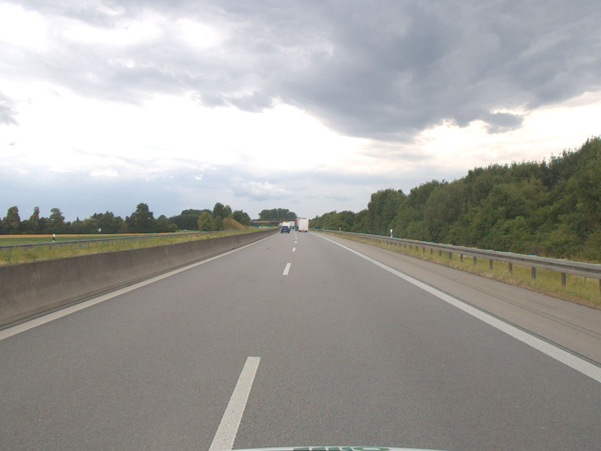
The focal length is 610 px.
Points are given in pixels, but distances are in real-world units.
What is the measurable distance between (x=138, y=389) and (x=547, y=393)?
3.79 meters

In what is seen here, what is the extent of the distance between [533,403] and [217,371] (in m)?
3.13

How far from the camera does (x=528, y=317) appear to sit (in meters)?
10.3

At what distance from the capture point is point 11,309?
9531 millimetres

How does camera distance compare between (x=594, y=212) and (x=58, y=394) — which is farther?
(x=594, y=212)

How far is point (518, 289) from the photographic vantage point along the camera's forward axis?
584 inches

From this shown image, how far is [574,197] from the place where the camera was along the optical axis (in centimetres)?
6558

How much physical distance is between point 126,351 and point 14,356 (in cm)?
125

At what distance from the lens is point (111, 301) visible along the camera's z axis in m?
12.1

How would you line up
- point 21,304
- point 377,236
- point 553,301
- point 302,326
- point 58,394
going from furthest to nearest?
point 377,236
point 553,301
point 21,304
point 302,326
point 58,394

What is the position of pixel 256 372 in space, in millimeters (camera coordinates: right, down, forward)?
(-454, 1451, 6319)

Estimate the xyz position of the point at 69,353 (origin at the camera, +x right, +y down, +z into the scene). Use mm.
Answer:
(-2762, 1454, 7291)

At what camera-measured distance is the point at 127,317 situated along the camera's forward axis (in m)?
10.1

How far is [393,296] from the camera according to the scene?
13.1 meters

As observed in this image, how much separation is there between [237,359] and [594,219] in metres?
62.4

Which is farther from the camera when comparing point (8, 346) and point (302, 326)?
point (302, 326)

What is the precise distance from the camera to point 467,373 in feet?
20.6

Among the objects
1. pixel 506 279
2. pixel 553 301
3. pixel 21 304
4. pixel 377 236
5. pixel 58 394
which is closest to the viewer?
pixel 58 394

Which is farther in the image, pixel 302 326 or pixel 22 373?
pixel 302 326

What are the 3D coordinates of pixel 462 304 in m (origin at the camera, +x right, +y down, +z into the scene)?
(3.15, 1.48, 11.79)

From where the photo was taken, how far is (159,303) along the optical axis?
464 inches

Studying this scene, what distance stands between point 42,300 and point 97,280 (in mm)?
3065

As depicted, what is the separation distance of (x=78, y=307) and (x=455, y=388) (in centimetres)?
768
